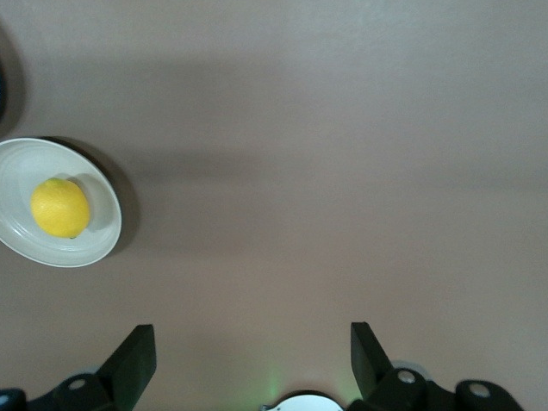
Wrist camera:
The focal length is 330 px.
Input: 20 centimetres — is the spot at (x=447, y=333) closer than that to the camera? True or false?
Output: false
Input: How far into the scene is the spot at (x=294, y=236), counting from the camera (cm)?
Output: about 49.8 centimetres
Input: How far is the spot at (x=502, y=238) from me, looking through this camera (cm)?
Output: about 49.7 centimetres
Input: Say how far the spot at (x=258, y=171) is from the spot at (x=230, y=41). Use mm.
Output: about 161 millimetres
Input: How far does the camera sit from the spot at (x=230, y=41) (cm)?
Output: about 38.2 centimetres
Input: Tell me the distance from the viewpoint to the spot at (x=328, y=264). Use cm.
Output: about 52.1 centimetres
